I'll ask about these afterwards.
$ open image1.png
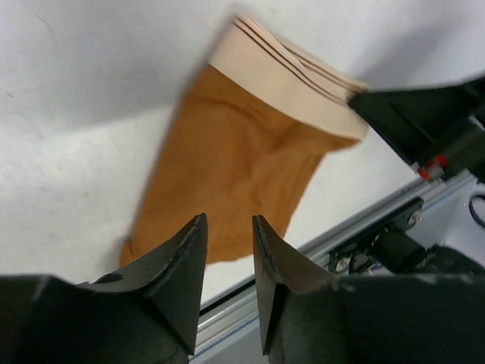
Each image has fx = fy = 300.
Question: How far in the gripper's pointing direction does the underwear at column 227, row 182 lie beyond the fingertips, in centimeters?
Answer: 8.5

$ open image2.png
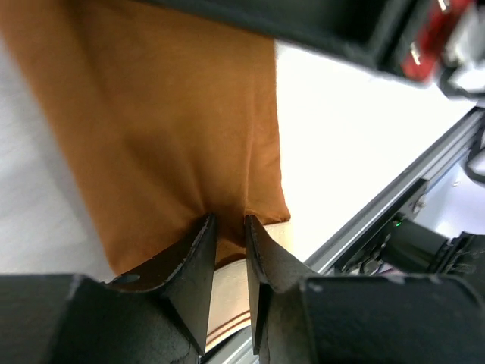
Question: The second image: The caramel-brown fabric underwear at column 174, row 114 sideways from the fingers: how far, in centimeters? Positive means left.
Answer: 2.0

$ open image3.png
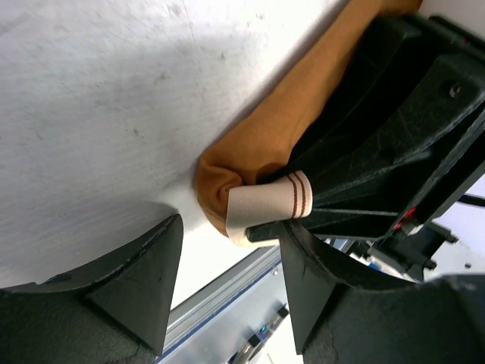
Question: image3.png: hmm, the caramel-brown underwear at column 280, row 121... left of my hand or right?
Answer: right

